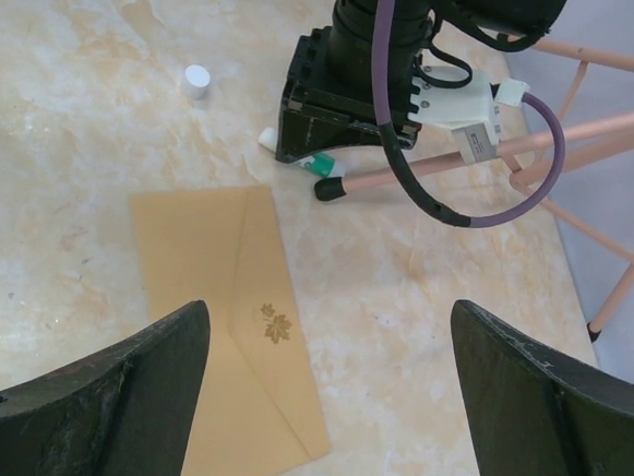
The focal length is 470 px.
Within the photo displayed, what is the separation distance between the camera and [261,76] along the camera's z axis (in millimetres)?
428

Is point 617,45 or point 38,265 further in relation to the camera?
point 617,45

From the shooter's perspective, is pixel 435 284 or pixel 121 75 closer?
pixel 121 75

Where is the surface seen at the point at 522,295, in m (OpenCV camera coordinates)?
(0.231, 0.064, 0.516)

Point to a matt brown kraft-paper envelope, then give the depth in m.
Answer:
(240, 298), 0.364 m

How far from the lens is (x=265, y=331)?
36.7 cm

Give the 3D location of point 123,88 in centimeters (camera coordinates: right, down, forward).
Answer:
(-14.6, -11.3, 36.7)

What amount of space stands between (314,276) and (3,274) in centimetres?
21.7

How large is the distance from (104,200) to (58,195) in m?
0.028

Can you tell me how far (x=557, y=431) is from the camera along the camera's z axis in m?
0.076

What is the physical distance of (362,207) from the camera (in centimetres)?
44.3

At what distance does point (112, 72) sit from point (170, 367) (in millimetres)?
320

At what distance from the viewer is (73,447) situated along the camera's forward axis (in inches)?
2.88

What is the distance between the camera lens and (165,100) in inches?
14.96

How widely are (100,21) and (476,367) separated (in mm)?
383

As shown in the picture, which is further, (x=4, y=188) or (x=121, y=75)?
(x=121, y=75)

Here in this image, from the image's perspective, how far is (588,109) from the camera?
0.568m

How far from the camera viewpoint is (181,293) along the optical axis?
34.6 centimetres
